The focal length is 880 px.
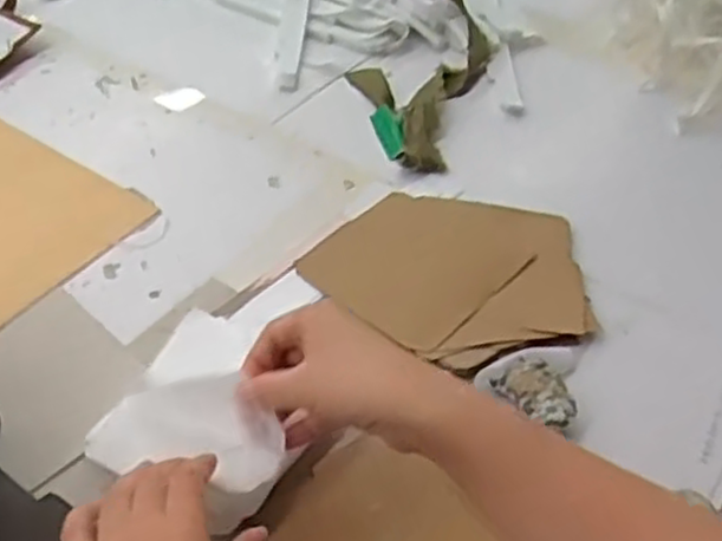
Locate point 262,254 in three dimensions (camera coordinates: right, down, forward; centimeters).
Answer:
(-7.4, -1.2, 66.2)

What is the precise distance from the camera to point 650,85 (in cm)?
85.1

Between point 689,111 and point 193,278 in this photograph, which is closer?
point 193,278

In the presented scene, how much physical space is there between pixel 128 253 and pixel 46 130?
177mm

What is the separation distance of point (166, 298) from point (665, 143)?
1.468ft

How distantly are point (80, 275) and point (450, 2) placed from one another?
0.46 meters

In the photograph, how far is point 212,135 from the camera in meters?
0.76

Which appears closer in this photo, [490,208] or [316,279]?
[316,279]

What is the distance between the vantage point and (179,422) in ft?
1.68

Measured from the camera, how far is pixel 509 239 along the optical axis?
2.223 ft

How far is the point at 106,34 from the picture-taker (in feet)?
2.86

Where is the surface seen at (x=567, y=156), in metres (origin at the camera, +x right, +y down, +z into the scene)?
(0.178, -0.099, 0.766)

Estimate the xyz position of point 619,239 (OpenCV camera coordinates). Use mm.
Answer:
(193, -24, 666)

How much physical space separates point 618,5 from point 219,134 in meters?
0.43

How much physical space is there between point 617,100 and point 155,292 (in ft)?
1.55

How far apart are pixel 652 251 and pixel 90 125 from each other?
48.2 cm

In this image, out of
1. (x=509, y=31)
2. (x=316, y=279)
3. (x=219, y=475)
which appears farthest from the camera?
(x=509, y=31)

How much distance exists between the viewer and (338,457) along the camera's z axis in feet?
1.78

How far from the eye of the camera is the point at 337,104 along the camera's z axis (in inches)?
31.39

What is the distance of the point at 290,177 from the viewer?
0.73 meters

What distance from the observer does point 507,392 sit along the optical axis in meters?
0.57

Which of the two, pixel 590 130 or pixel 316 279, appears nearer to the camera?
pixel 316 279

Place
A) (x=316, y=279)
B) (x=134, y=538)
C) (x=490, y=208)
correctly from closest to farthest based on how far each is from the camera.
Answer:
(x=134, y=538) → (x=316, y=279) → (x=490, y=208)
